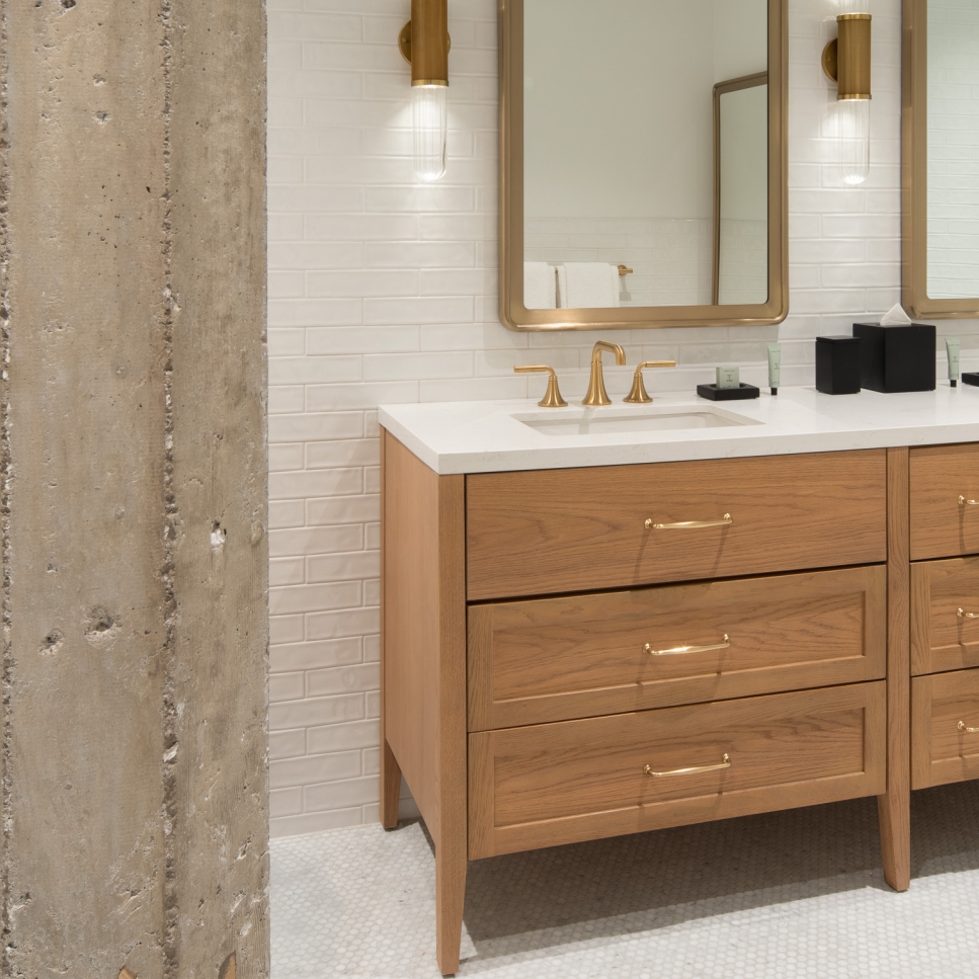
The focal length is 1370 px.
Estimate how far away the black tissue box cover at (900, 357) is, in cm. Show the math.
Edge pixels: (852, 333), (937, 333)
Physical size: about 18.5 cm
Apparent size = 937 - 852 = 85 px
Distance = focal length * physical size / apparent size = 1370 * 18.5 / 85 = 298.2 cm
